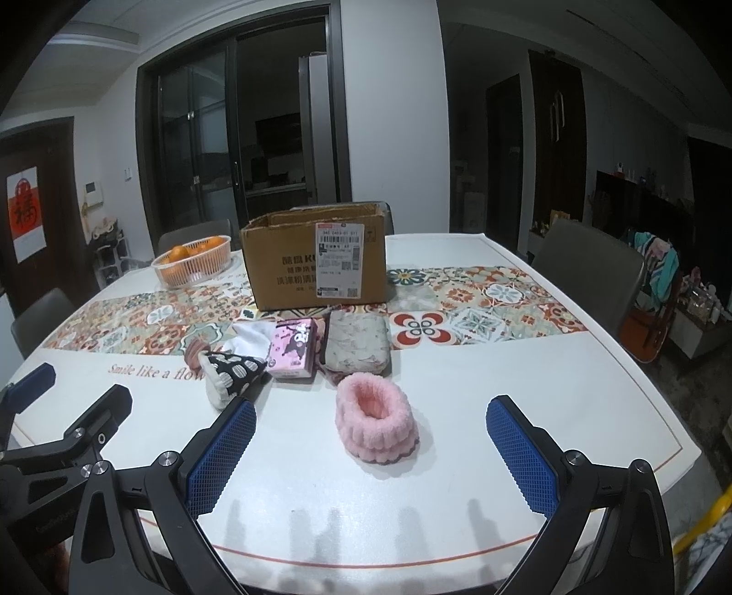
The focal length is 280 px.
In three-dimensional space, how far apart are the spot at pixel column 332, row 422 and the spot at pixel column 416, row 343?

161 mm.

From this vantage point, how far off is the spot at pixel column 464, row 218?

3463 mm.

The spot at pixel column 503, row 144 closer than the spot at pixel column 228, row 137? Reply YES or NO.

NO.

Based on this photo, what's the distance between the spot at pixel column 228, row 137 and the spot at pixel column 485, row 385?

1948 mm.

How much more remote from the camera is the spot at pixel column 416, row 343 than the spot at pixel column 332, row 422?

105 mm.

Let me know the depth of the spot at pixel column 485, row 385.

300 mm.

